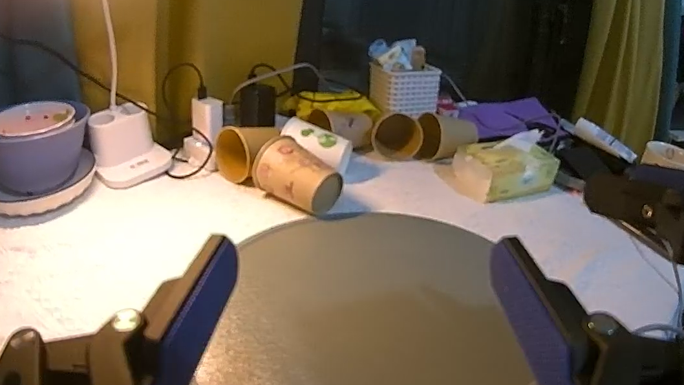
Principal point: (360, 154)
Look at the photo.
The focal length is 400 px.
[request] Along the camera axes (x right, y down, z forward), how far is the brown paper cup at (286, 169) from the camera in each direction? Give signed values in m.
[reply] -0.080, 0.032, 0.417
